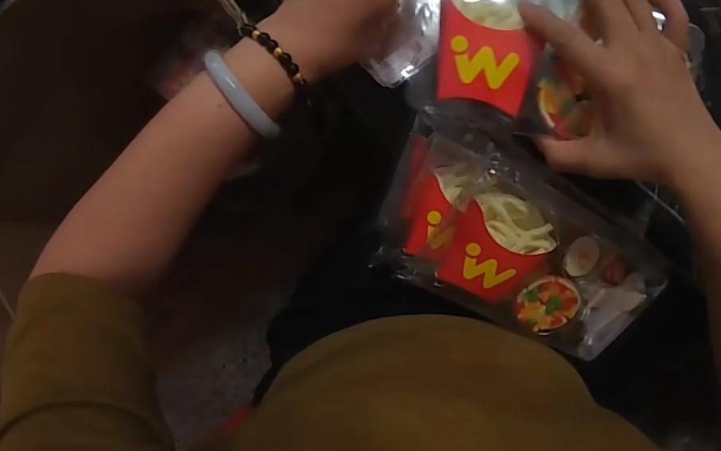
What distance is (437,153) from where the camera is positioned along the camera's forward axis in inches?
16.13

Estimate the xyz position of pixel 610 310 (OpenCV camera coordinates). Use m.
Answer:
(0.219, 0.075, 0.389)

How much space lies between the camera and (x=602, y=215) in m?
0.359

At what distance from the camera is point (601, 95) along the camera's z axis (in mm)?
266

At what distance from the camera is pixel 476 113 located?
37.8 centimetres

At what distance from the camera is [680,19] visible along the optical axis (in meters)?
0.244

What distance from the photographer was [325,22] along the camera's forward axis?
0.284 metres

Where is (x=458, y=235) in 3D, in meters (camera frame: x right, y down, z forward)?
(0.076, 0.008, 0.379)

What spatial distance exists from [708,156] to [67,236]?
0.394 m

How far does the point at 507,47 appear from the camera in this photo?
30.2 centimetres

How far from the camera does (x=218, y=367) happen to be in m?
1.065

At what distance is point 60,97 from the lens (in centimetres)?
67.4

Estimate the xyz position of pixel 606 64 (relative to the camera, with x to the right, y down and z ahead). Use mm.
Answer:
(145, -96, 256)
